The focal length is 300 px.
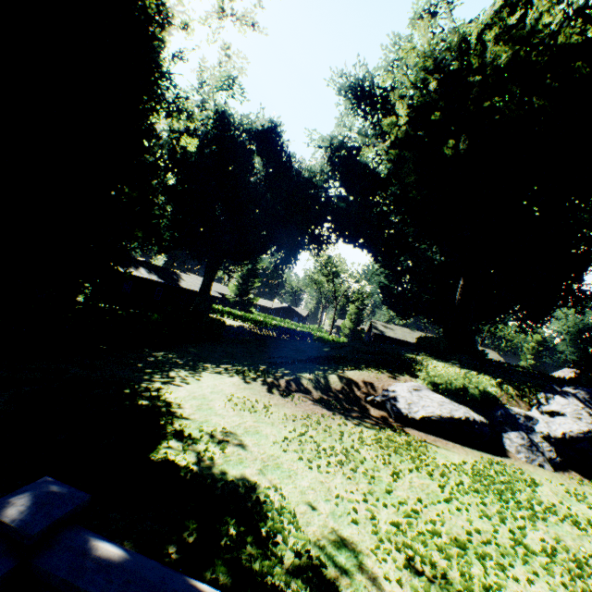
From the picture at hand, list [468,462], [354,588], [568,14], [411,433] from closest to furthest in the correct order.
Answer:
[354,588] → [468,462] → [411,433] → [568,14]

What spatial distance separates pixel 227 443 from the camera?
19.7 feet

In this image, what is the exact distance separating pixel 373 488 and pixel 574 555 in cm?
359

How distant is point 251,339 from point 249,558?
26.0 m

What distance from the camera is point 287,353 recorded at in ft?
72.0

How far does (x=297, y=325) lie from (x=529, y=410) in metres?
66.2

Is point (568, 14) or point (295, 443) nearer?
point (295, 443)

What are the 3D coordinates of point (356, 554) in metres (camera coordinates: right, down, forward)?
(0.80, 3.39, 3.88)

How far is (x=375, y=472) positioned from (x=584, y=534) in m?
4.32

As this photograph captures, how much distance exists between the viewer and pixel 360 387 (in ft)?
42.5

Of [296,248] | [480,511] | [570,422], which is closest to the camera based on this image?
[480,511]

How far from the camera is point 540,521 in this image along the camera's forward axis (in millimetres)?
6211

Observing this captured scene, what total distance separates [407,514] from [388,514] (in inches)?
13.4

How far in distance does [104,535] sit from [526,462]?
12.6m

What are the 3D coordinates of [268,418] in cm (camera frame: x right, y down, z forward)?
(-73, 329, 795)

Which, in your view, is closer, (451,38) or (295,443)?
(295,443)

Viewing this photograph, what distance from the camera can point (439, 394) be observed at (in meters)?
12.6

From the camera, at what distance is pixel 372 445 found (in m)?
7.99

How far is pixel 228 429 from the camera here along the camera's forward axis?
6652mm

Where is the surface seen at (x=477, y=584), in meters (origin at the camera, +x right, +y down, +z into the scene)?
(2.42, 3.84, 3.94)

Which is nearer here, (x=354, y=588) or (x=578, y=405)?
(x=354, y=588)

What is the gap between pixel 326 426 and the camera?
334 inches

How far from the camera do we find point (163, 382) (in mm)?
9625
